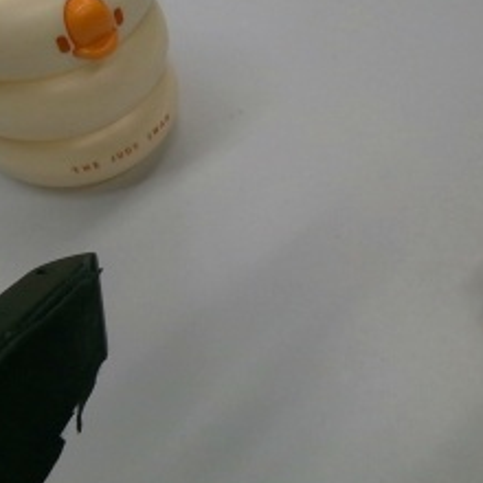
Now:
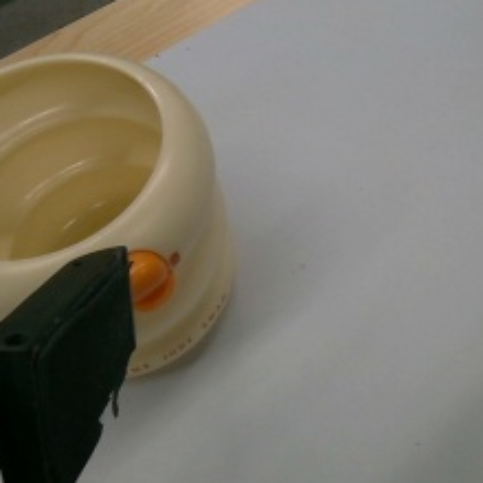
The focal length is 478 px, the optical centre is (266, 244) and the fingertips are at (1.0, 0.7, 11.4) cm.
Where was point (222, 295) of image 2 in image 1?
[166, 114]
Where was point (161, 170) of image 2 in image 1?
out of view
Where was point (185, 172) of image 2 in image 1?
out of view
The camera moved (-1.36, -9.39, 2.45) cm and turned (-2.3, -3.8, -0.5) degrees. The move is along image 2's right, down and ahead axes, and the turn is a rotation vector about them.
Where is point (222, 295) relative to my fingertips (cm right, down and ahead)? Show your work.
In image 1: (166, 114)
Lens distortion: small
With the camera's turn undone = (166, 114) rotated by (2.3, 3.8, 0.5) degrees = (199, 94)
Disparity in y = 94 - 295 = -201 px
Pixels from centre = 94 - 244 = -150 px
Depth = (focal length × move down - pixels from centre × move ahead) / disparity = (478 × (-9.39) - (-150) × 2.45) / (-201) = (-4488.42 - (-367.5)) / (-201) = -4120.92 / (-201) = 20.5 cm
Right of the camera = (x - centre x) × depth / focal length = (222 - 266) × 20.5 / 478 = -1.9 cm
Down from the camera = (y - centre y) × depth / focal length = (295 - 244) × 20.5 / 478 = 2.2 cm
Offset = (right, down, depth) - fingertips = (-1.9, 2.2, 20.5) - (1.0, 0.7, 11.4) = (-2.9, 1.5, 9.1) cm
Between the fingers? no
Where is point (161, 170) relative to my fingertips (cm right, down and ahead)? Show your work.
In image 1: out of view, so can't triangulate
Estimated depth ≈ 14.2 cm
Right of the camera = (x - centre x) × depth / focal length = (161 - 266) × 14.2 / 478 = -3.1 cm
Down from the camera = (y - centre y) × depth / focal length = (170 - 244) × 14.2 / 478 = -2.2 cm
Offset = (right, down, depth) - fingertips = (-3.1, -2.2, 14.2) - (1.0, 0.7, 11.4) = (-4.1, -2.9, 2.8) cm
Between the fingers? no
